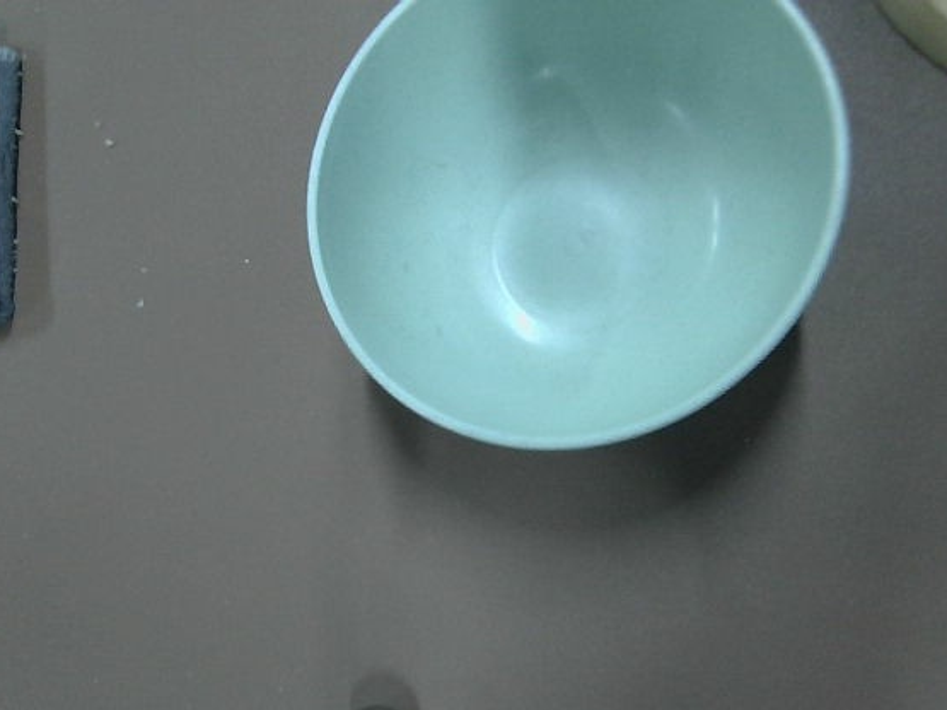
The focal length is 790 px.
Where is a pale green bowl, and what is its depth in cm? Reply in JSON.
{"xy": [577, 200], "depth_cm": 24.7}
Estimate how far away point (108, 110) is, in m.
0.31
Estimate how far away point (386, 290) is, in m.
0.23
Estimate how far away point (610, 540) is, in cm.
24.1
